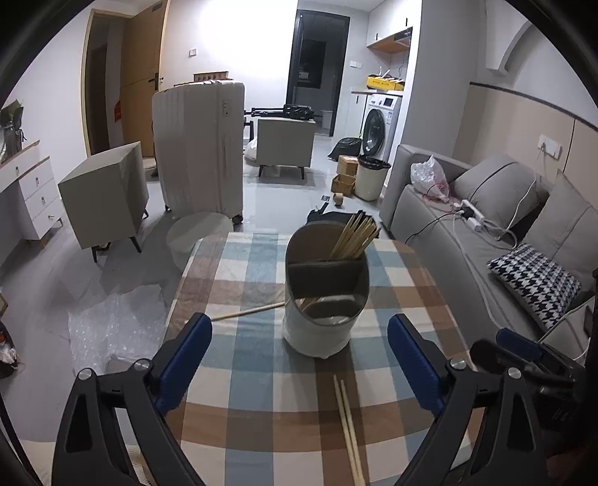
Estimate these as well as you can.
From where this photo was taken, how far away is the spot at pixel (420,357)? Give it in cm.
7.6 cm
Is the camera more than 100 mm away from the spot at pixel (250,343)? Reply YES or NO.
YES
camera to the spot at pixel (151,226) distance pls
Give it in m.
1.116 m
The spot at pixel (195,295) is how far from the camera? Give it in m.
0.406 m
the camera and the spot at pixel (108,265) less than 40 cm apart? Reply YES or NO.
NO
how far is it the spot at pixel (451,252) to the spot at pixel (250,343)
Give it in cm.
72.6 cm
